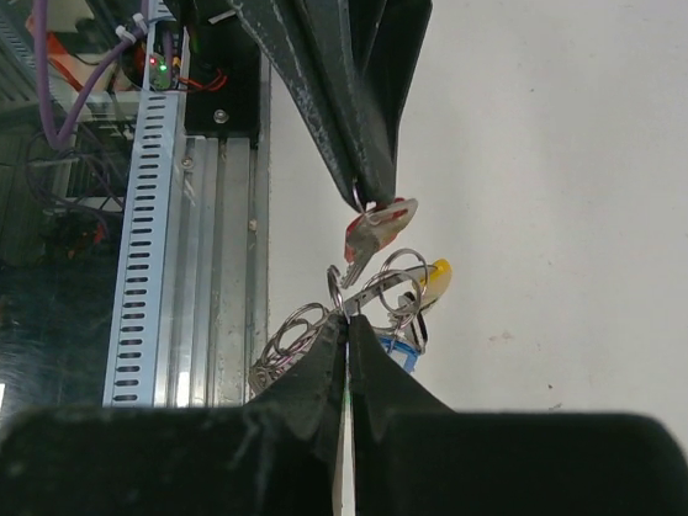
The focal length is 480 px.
Say how much deeper the point at (545,106) sits than the point at (573,298).
[A] 4.3 centimeters
[B] 7.4 centimeters
Answer: B
The point at (12,238) — depth?
[A] 41.8 centimeters
[B] 25.2 centimeters
Answer: A
Of the point at (24,362) and the point at (525,137), which lies nearer to the camera?
[A] the point at (24,362)
[B] the point at (525,137)
Answer: A
I need the depth offset of the point at (3,60) relative to the point at (169,277), please.
[A] 35.6 centimeters
[B] 56.7 centimeters
Answer: A
